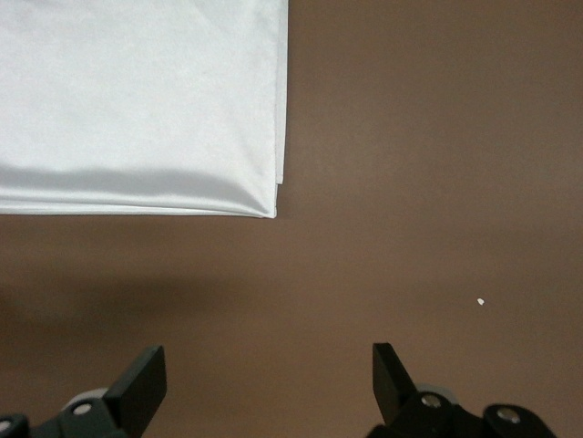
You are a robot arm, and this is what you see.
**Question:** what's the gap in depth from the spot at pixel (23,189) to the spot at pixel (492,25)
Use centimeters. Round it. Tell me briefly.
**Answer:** by 8 cm

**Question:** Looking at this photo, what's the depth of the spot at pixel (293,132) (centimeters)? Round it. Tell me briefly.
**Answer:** It's 40 cm away.

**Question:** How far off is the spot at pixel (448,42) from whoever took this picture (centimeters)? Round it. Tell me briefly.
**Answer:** Somewhere near 42 cm.

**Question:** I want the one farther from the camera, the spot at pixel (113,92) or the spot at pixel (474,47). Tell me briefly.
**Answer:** I think the spot at pixel (474,47).

